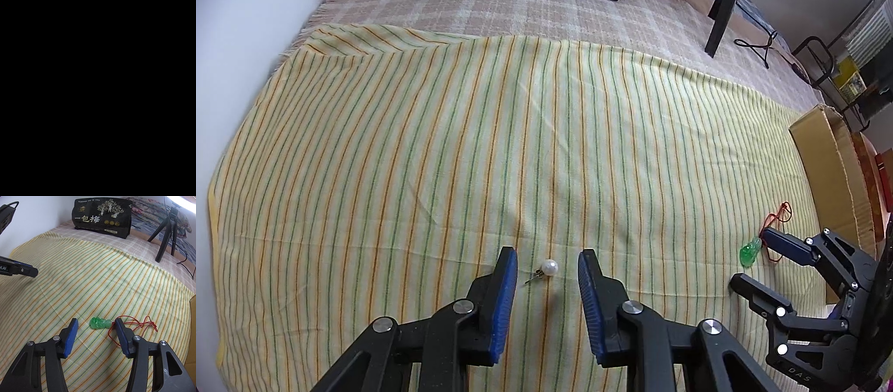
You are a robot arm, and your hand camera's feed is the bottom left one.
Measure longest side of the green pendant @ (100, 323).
It measures roughly 3.0 centimetres.
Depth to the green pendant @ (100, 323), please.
I'd say 12.0 centimetres.
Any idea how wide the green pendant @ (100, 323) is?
About 1.5 centimetres.
